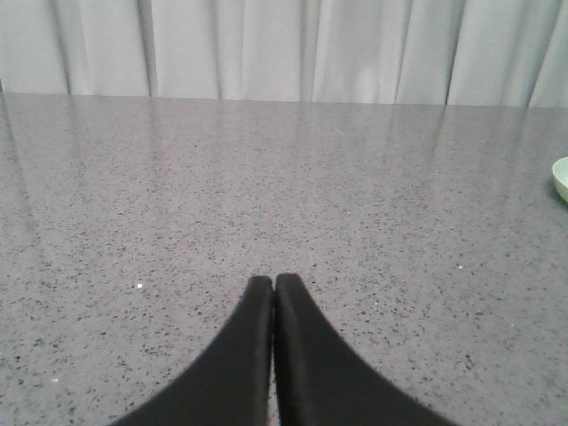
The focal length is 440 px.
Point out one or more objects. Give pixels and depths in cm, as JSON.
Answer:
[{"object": "plate", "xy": [561, 180], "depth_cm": 41.2}]

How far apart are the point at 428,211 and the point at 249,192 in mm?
161

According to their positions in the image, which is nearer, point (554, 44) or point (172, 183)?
point (172, 183)

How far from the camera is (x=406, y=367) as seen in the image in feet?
0.747

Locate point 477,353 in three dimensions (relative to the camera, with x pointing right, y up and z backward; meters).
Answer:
(0.112, -0.087, -0.238)

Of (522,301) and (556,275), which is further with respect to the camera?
(556,275)

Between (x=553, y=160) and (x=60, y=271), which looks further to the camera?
(x=553, y=160)

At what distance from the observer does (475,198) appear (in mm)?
412

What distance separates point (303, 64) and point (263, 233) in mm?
450

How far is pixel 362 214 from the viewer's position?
37.6 centimetres

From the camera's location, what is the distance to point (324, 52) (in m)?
0.697

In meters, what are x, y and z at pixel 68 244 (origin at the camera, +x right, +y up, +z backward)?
(-0.148, -0.037, -0.323)

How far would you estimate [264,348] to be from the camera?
0.084 metres

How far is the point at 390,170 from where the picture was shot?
0.467 metres

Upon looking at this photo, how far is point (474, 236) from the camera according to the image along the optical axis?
0.348 metres

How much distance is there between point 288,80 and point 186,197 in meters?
0.391

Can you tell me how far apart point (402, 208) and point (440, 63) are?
43.3 centimetres

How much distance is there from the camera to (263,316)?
0.094 m
